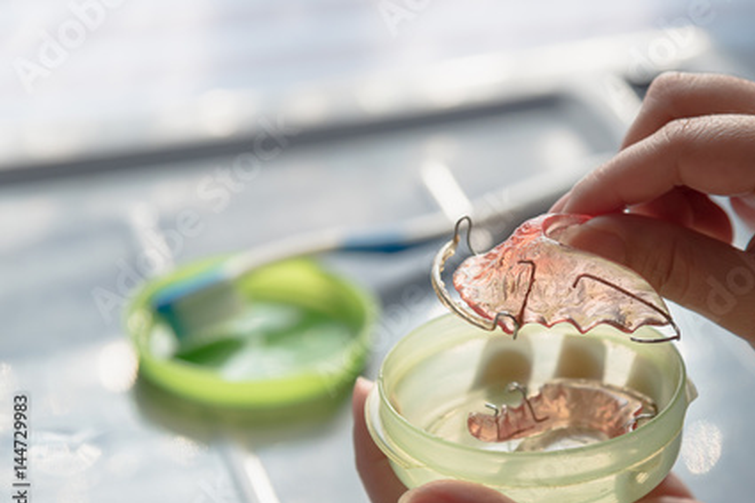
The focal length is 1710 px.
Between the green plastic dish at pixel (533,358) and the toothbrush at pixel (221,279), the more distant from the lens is the toothbrush.
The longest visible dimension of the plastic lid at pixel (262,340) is 74 millimeters.
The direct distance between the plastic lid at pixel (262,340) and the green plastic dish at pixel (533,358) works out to 124 millimeters.
